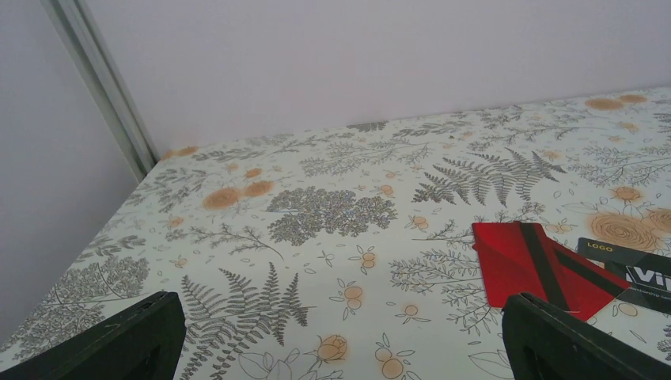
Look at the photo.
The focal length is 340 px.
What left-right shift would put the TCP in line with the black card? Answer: 21 centimetres to the right
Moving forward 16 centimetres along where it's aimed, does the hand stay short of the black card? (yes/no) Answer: No
